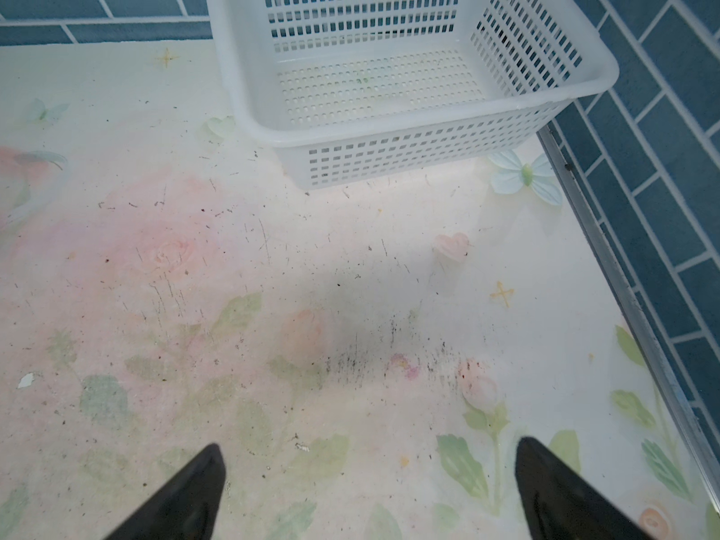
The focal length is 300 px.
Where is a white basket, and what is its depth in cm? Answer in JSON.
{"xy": [375, 88], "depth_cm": 39.8}
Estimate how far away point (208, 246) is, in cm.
30.1
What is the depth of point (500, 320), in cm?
29.7
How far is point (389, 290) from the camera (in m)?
0.299
